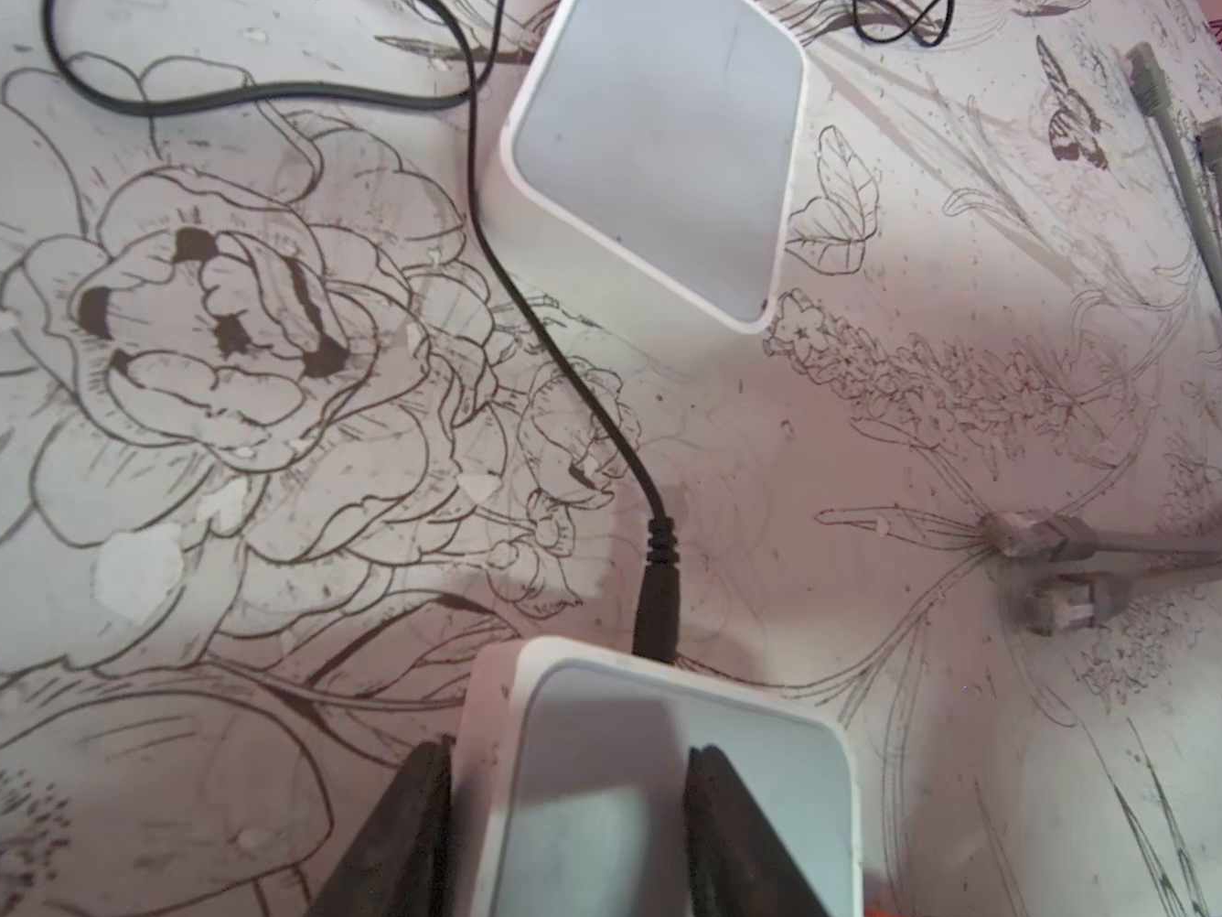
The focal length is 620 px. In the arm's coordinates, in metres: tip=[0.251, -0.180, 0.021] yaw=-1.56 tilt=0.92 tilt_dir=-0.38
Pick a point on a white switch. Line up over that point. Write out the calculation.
White switch: pixel (655, 800)
Where the gripper would land: (561, 789)
Offset right in the image ≈ 0.009 m
Offset up in the image ≈ -0.001 m
Image right, in the arm's axes = (cos(yaw), sin(yaw)) = (cos(-1.56), sin(-1.56)) = (0.011, -1.000)
Image up, in the arm's axes = (-sin(yaw), cos(yaw)) = (1.000, 0.011)
Move = offset right · image right + offset up · image up = 0.009 · (0.011, -1.000) + (-0.001) · (1.000, 0.011) = (-0.001, -0.009) m
Goal = tip + move = (0.251, -0.180) + (-0.001, -0.009) = (0.250, -0.189) m
Length of the move = √((-0.001)² + (-0.009)²) = 0.009 m
Lined up already (within 0.02 m)? 0.009 < 0.02, so yes
